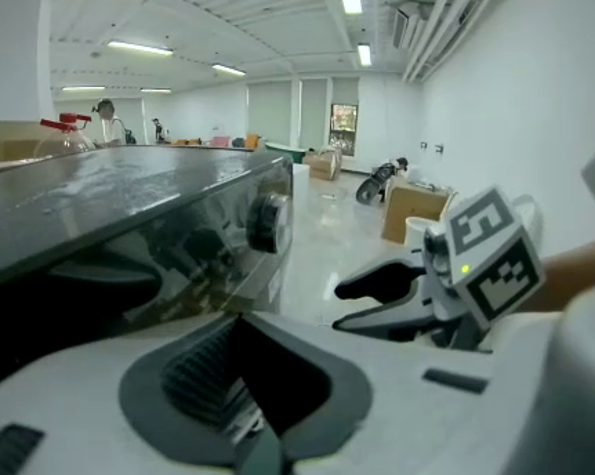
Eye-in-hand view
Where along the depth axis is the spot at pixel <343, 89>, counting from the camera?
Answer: 450.8cm.
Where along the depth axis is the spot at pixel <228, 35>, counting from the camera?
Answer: 235.6cm.
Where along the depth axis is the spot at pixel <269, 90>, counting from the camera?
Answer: 457.1cm.
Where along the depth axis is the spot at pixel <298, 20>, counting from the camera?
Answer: 215.9cm.
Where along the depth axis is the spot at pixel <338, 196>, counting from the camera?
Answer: 385.7cm.
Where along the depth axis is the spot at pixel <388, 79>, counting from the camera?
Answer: 413.4cm.
